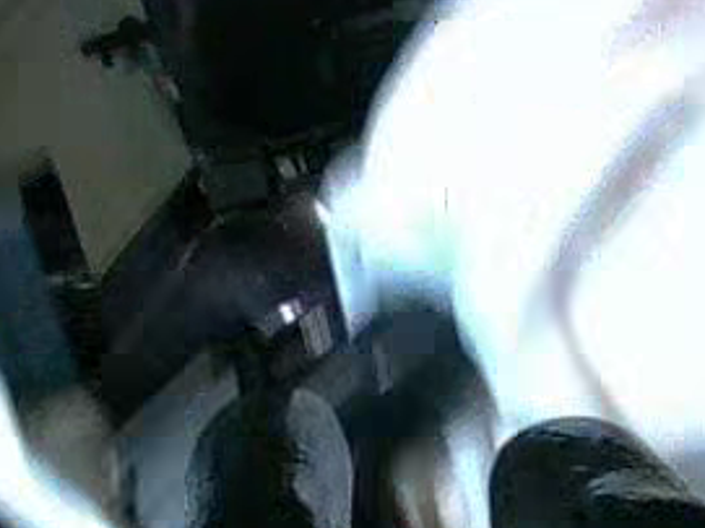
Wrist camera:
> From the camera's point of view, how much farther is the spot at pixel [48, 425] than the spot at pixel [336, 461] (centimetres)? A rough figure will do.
9 cm
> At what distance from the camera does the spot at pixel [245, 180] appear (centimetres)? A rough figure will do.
73 cm
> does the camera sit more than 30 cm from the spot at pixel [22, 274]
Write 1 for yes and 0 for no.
0
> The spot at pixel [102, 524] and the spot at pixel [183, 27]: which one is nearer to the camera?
the spot at pixel [102, 524]
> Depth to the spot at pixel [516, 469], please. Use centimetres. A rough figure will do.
9 cm
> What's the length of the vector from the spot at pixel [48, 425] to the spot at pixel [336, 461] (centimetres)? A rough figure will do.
10 cm
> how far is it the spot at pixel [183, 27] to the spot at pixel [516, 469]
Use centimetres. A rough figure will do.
62 cm
